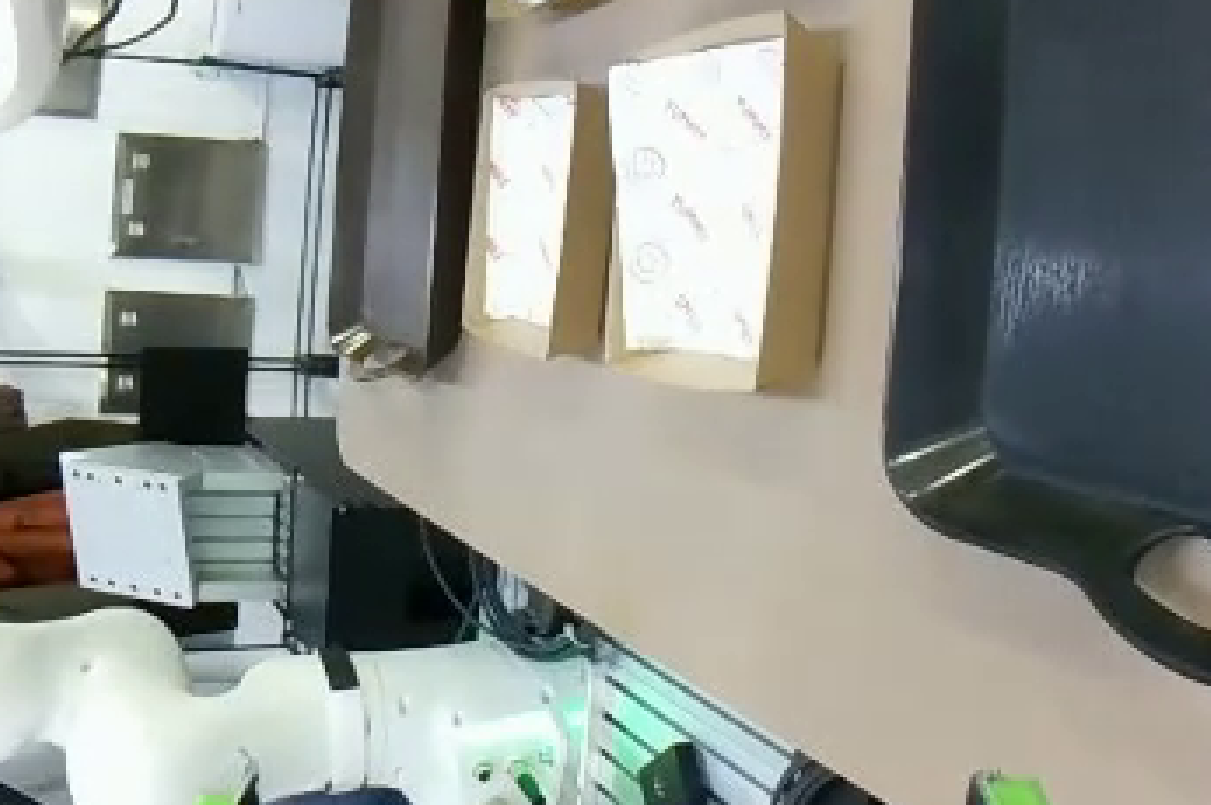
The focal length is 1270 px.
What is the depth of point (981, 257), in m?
0.388
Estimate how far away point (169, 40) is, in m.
3.863
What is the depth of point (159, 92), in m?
3.906
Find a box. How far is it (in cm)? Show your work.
Position in the image: (719, 117)
Endpoints: (720, 386), (725, 26)
Span in the image = √((725 − 720)² + (386 − 26)²) = 360 px
True span ≈ 15.2 cm
Distance = focal length × true span ÷ span in the image = 1270 × 15.2 ÷ 360 = 53.6 cm
